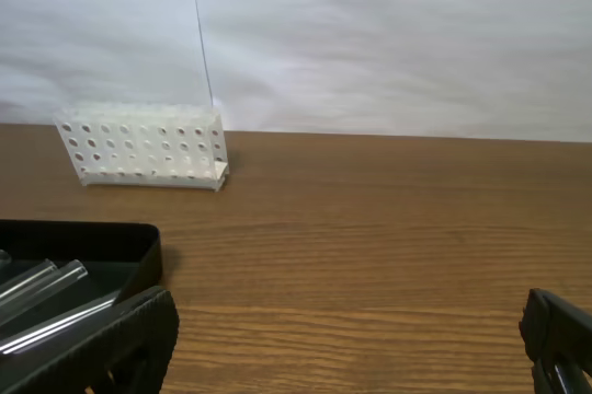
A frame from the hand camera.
**What width must the gripper clear to close on the white rack at (x=138, y=143)? I need it in cm.**
roughly 9.9 cm

**What's the depth to the white rack at (x=138, y=143)? I need it in cm.**
roughly 42.8 cm

**distance camera the test tube at (x=72, y=271)
I need it in cm.**
roughly 32.0 cm

